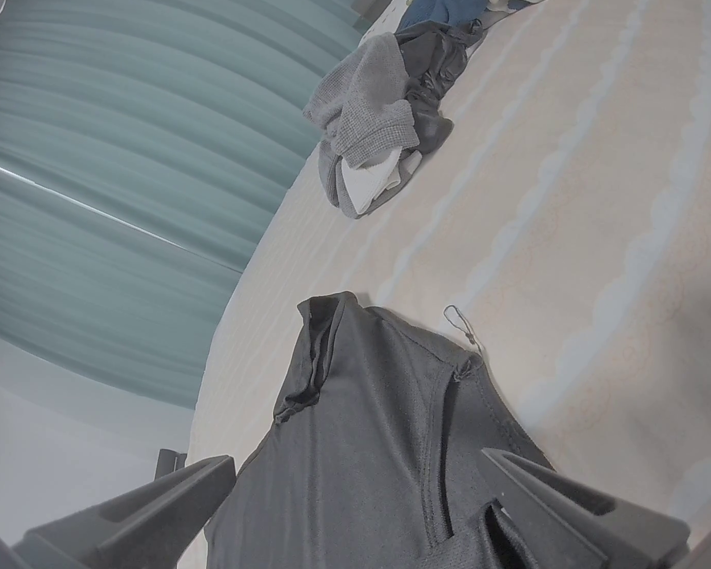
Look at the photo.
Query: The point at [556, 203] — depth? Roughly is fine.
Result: 5 inches.
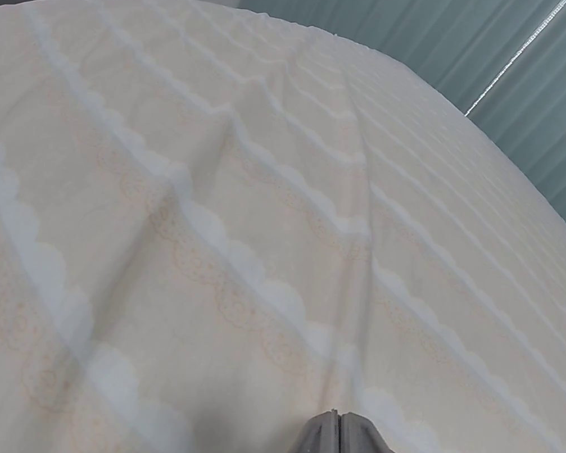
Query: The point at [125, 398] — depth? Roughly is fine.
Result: 3 inches.
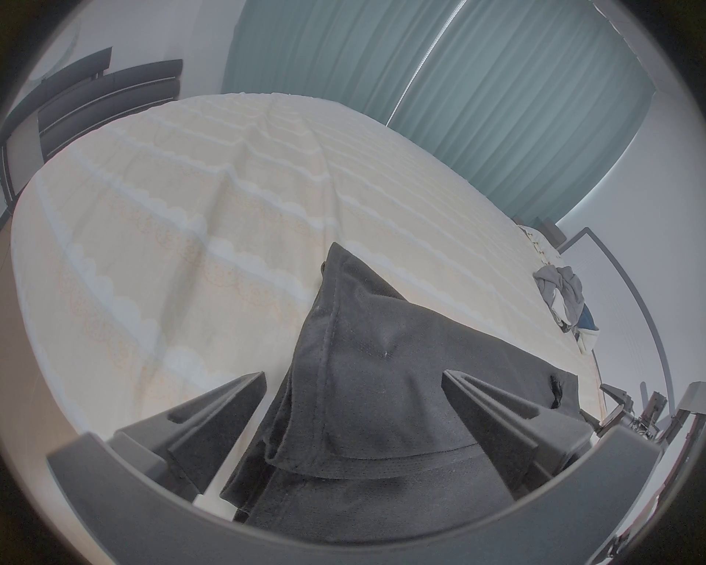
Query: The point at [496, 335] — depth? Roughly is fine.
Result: 8 inches.
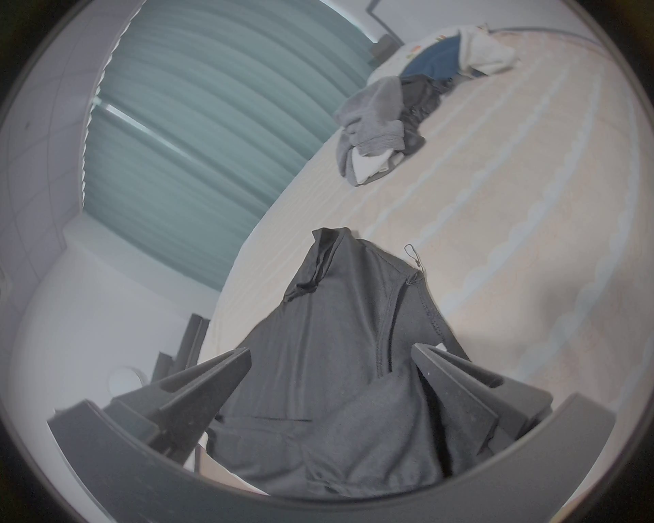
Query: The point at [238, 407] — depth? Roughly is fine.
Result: 11 inches.
